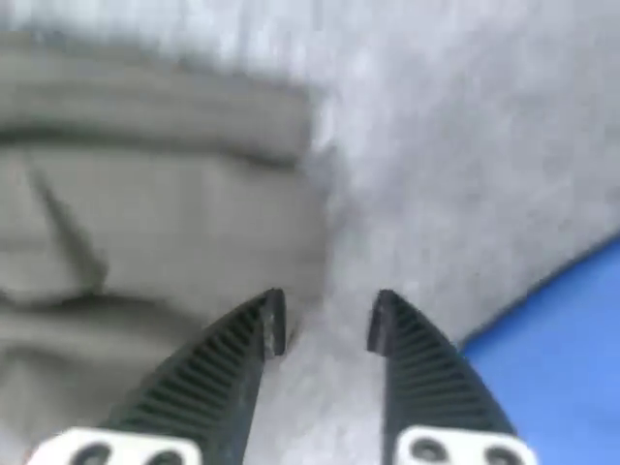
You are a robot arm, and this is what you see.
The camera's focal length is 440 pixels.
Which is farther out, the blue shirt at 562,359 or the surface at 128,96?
the blue shirt at 562,359

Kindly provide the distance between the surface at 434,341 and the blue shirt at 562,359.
about 9.7 cm

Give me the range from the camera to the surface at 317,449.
about 21.6 cm

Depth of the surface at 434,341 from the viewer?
about 10.6 cm

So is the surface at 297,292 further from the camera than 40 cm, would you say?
no

